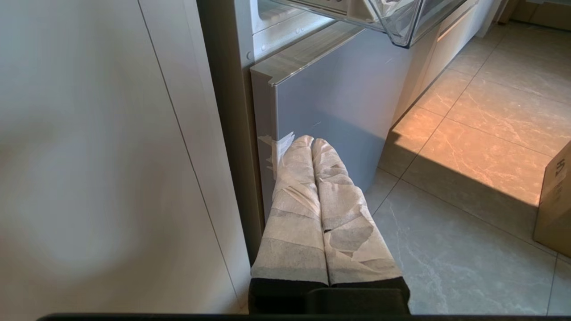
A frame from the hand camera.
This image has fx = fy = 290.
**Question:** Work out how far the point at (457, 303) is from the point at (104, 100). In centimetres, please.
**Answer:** 112.2 cm

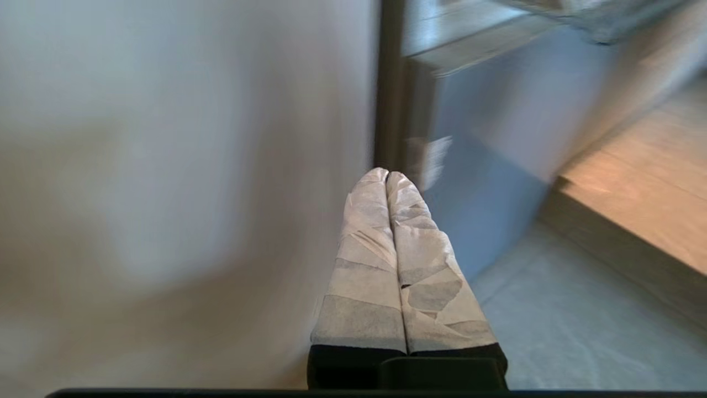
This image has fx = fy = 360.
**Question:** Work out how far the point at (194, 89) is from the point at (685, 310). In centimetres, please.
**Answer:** 142.6 cm

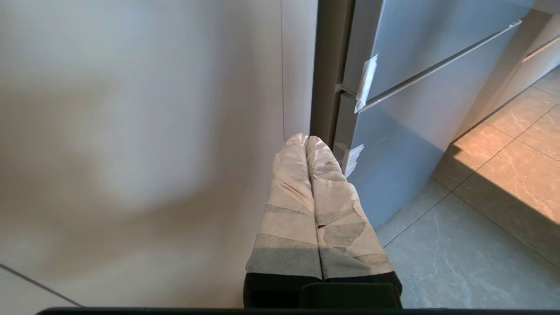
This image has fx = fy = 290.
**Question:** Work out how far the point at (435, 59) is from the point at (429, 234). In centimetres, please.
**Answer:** 87.3 cm

